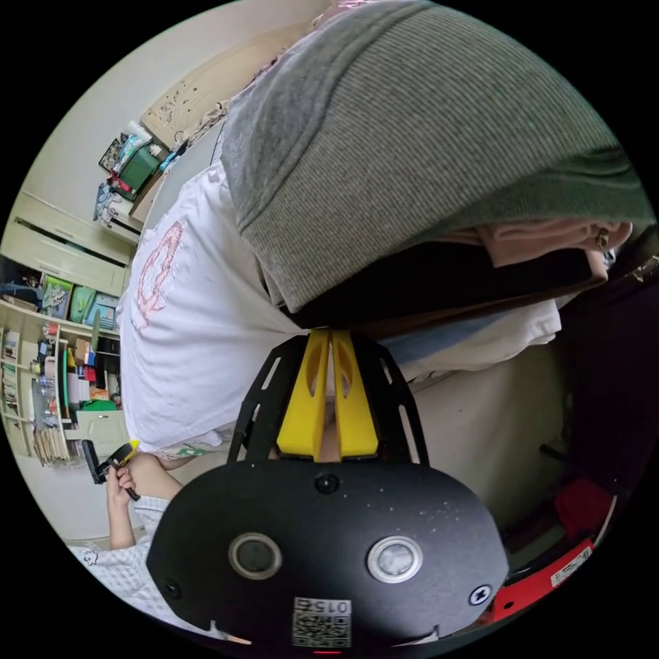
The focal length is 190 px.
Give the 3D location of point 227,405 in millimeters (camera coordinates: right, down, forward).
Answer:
(-171, 124, 292)

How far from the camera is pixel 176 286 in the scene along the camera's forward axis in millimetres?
355

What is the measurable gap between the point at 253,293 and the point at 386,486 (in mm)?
292

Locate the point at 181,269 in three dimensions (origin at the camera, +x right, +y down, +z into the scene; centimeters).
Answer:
(-34.1, -14.8, 36.1)

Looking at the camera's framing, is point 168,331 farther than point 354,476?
Yes

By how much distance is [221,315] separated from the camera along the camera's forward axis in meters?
0.298

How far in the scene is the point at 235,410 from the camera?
0.961ft

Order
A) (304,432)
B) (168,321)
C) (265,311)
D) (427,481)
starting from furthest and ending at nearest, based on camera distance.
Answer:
(168,321)
(265,311)
(304,432)
(427,481)

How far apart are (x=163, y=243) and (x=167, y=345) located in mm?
375

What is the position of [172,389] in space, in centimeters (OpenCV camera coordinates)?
(-32.0, 11.7, 31.3)

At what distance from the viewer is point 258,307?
0.279 metres

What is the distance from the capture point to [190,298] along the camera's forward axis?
1.081ft

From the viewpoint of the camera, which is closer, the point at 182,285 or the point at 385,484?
the point at 385,484

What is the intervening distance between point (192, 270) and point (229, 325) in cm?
18.5

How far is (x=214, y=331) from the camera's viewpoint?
0.973 ft

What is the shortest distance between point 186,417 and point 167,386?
0.080 m

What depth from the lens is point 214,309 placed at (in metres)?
0.303

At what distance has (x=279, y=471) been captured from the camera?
0.046 m

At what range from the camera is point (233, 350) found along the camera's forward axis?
28.6cm

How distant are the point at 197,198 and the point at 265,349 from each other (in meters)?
0.546

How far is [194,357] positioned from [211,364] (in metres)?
0.047

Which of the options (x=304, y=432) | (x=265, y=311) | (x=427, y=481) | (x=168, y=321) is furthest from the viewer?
(x=168, y=321)

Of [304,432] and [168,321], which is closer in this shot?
[304,432]
